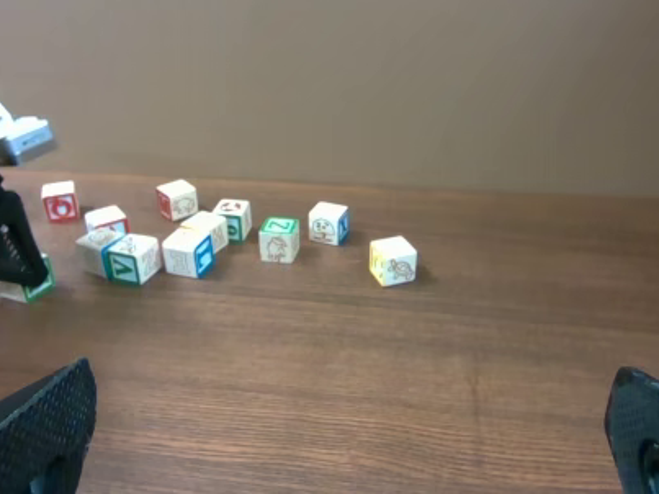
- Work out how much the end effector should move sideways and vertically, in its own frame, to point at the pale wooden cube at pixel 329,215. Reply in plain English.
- To center the pale wooden cube at pixel 329,215 on the tool axis, the gripper moves 2.3 cm left and 15.2 cm down.
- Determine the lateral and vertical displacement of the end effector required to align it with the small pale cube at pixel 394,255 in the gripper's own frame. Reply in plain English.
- To center the small pale cube at pixel 394,255 on the tool axis, the gripper moves 3.4 cm right and 15.6 cm down.
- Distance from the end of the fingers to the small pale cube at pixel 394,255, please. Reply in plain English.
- Distance from the claw tips to the small pale cube at pixel 394,255 is estimated at 34.9 cm.
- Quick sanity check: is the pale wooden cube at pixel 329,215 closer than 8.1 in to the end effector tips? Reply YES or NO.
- NO.
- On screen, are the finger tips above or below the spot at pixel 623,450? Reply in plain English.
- In the photo, the finger tips are above the spot at pixel 623,450.
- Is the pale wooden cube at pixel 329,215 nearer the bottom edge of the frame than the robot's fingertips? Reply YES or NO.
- NO.
